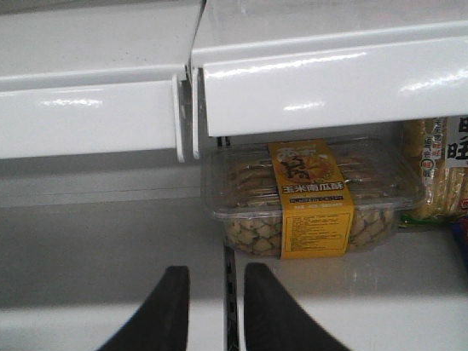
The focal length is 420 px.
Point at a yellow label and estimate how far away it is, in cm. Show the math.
Location: (315, 204)
Opposite edges: (280, 202), (351, 194)
Span in the image = sqrt((351 - 280)^2 + (202 - 194)^2) = 71 px
True span ≈ 7.4 cm
Distance from the camera = focal length * true span / span in the image = 420 * 7.4 / 71 = 43.8 cm
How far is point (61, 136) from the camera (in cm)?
18.5
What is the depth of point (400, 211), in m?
0.468
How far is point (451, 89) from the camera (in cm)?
16.0
